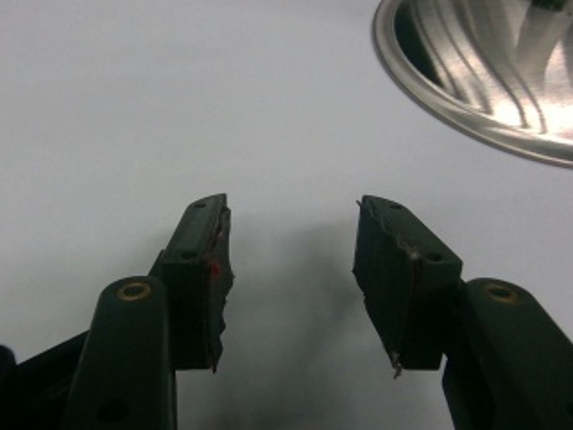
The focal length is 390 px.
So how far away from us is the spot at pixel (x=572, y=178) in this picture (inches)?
5.5 inches
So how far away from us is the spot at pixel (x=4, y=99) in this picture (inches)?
5.8 inches
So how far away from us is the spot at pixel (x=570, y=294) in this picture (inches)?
4.6 inches
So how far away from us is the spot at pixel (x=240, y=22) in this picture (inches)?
7.2 inches
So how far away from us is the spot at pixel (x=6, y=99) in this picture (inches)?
5.8 inches
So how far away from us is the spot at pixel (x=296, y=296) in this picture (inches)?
4.4 inches
